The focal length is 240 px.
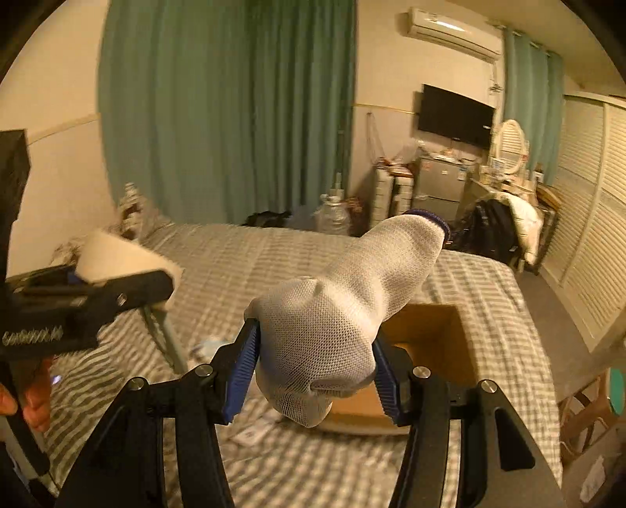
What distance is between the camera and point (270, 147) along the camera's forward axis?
82.14 inches

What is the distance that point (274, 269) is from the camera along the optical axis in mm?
589

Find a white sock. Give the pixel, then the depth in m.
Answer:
[344, 309], 0.088 m

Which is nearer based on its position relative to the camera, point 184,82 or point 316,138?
point 184,82

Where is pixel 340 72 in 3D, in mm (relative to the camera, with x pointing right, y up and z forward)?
(248, 1670, 1626)

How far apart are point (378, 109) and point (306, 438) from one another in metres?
2.214

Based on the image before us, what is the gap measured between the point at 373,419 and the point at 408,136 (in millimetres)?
2159

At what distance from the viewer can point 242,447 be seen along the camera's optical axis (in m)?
0.251

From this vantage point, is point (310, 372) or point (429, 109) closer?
point (310, 372)

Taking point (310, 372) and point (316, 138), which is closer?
point (310, 372)

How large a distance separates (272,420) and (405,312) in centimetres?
26.8

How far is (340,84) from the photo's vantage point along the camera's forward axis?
1.700 metres

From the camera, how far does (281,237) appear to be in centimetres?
71.3

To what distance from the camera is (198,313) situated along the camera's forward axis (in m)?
0.474

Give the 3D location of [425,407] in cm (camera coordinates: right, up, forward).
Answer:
(3.3, -4.3, 5.6)

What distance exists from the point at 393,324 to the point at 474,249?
1.058 meters

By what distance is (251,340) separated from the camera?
9.7cm

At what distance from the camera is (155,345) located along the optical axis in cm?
40.0
